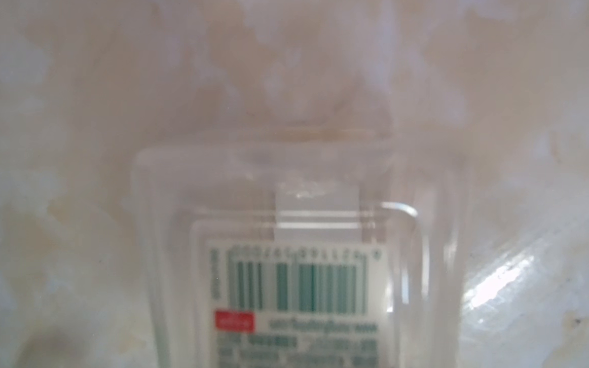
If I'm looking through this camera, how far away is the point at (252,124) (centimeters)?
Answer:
10.8 cm
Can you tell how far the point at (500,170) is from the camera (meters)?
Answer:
0.099 m
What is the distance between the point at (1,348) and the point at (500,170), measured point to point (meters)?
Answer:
0.194 m
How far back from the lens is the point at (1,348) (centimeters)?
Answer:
13.9 cm
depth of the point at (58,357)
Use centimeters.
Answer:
13.5 cm
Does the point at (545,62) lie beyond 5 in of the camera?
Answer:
nope
